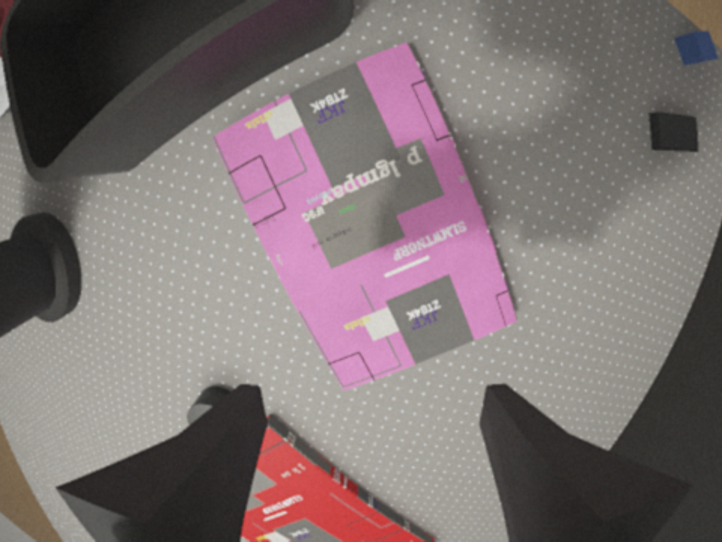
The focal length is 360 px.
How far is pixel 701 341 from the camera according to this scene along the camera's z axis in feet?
1.133

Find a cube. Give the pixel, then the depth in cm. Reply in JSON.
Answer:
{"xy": [695, 47], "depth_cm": 13.5}

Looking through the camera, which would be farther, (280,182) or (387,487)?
(387,487)

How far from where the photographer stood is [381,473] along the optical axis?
0.859ft

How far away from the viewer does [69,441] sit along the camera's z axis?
28.8 cm

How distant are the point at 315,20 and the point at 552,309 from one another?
0.221 meters

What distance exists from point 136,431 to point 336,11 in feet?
1.186

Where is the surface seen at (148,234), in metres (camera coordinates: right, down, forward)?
(-0.144, -0.025, 0.212)

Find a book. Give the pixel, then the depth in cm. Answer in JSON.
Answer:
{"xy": [369, 217], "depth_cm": 19.2}

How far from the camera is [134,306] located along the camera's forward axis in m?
0.228

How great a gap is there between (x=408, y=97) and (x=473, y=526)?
1.239ft

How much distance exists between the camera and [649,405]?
41.4cm

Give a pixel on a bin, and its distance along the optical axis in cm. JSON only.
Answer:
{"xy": [127, 47], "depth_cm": 17.2}

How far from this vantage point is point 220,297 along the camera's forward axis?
22.2 centimetres

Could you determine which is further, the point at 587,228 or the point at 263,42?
the point at 587,228

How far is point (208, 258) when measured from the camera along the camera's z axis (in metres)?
0.215

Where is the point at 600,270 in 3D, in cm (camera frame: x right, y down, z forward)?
(16.3, -0.1, 20.5)

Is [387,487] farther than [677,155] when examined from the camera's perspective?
Yes

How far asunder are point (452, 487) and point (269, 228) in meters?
0.258

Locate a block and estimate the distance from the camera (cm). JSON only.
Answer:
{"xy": [673, 131], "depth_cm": 16.1}

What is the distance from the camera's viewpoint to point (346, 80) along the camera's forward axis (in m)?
0.171
